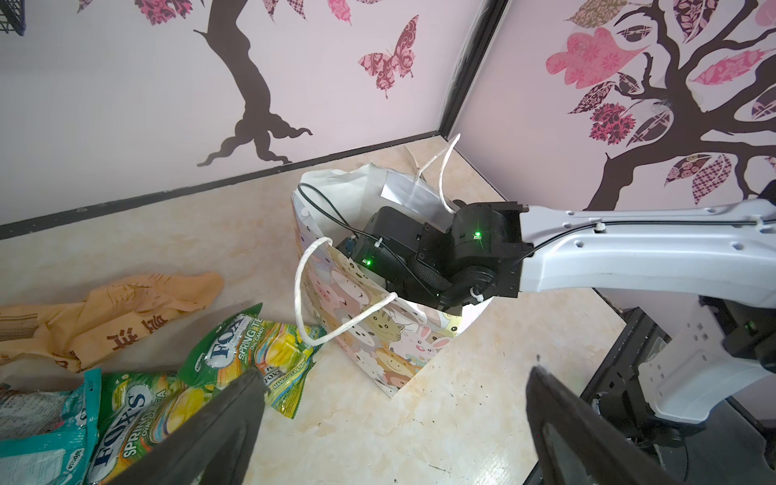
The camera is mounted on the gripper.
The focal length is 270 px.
the green-and-yellow packet at (247, 353) horizontal offset from tool tip: 198 mm left
fingertip plane to the green-and-yellow packet at (247, 353): 208 mm
required lateral move for the tan-orange packet at (113, 310): left
